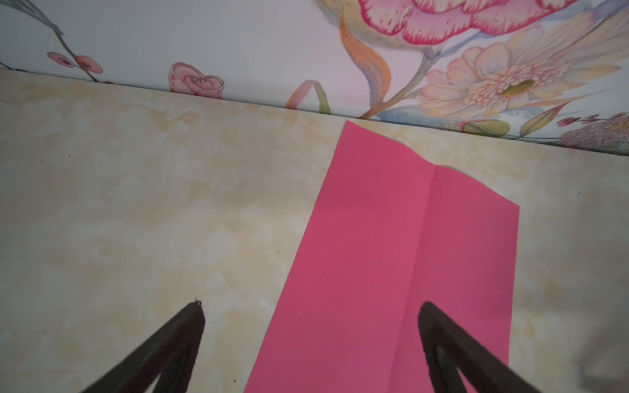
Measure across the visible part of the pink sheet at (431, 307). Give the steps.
Real size ~ 20.6 cm
Endpoints: (296, 257), (509, 337)
Apparent size = sqrt((509 - 296)**2 + (337 - 257)**2) = 228 px
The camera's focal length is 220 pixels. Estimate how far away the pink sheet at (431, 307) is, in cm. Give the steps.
Depth = focal length * real size / apparent size = 220 * 20.6 / 228 = 19.9 cm
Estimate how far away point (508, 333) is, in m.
0.200
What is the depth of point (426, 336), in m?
0.089
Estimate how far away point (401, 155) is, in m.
0.228
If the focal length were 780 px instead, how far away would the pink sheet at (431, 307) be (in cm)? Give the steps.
Depth = focal length * real size / apparent size = 780 * 20.6 / 228 = 70.5 cm
